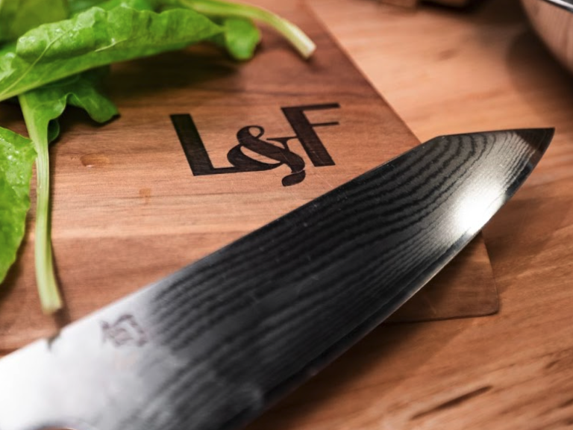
Estimate depth: the damascus steel blade at column 253, row 310.
0.368 meters.
Estimate depth: the green leafy vegetable at column 87, row 47.
0.435 meters.
Estimate depth: the radish leaf at column 42, row 134.
0.432 meters.
